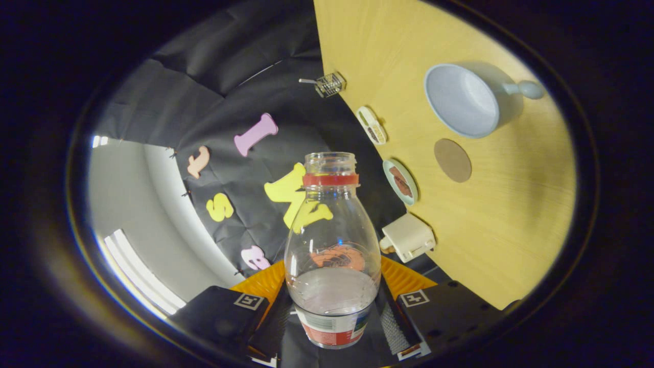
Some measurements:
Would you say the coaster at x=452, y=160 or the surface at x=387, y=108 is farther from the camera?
the surface at x=387, y=108
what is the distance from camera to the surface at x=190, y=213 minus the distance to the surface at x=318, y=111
around 30.1 cm
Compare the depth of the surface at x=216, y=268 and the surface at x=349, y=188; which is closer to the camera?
the surface at x=349, y=188
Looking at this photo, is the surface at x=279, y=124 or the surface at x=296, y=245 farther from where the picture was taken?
the surface at x=279, y=124
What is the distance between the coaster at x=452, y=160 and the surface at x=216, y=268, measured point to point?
around 187.6 cm
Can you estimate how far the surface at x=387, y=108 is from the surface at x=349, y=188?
around 40.6 cm
